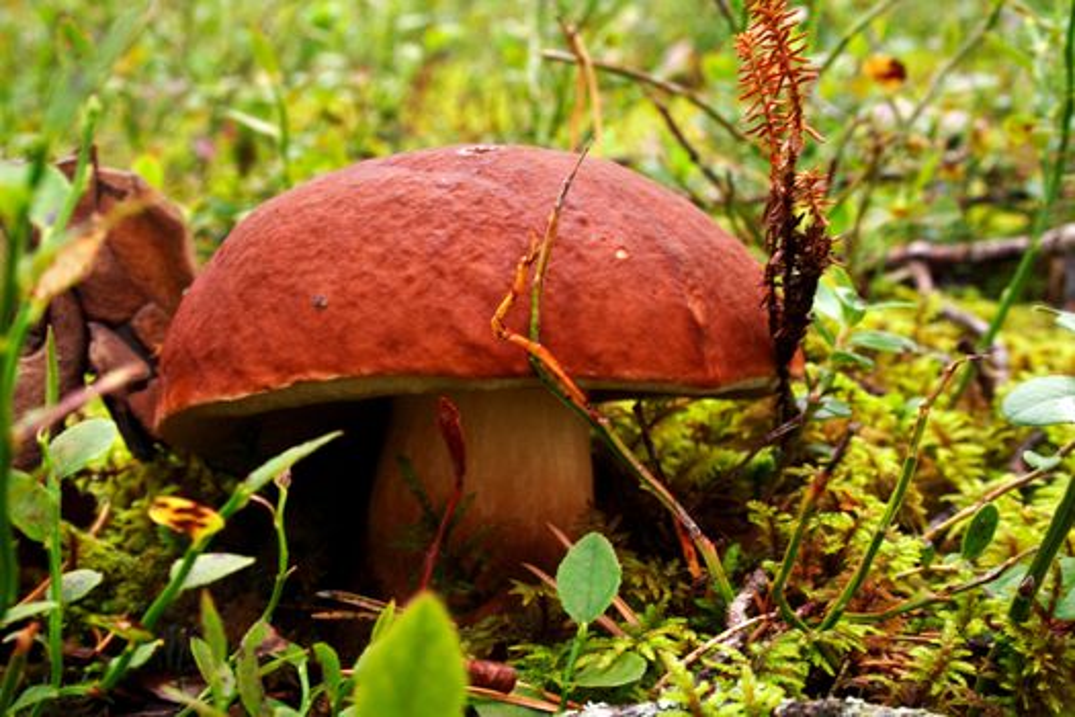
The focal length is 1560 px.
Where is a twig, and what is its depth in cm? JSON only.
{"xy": [576, 394], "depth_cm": 30.6}
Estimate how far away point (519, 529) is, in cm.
36.1
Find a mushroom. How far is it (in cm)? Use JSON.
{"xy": [428, 330], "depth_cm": 30.4}
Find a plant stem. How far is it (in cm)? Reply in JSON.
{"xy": [891, 502], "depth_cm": 28.3}
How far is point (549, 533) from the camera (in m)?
0.363
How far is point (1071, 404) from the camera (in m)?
0.288
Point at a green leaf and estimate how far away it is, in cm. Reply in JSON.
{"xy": [285, 461], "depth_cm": 24.5}
